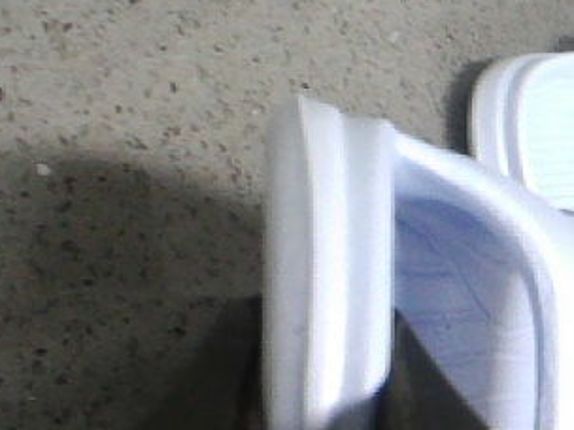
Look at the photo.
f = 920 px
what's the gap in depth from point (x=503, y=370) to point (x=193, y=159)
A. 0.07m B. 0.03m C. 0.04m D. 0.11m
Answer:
A
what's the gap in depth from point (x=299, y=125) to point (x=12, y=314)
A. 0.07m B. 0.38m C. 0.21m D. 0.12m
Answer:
A
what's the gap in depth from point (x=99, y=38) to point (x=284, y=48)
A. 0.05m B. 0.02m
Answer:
A
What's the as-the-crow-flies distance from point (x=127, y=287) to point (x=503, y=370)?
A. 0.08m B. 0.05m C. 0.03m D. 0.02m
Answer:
A
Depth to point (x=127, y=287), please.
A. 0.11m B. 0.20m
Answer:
B
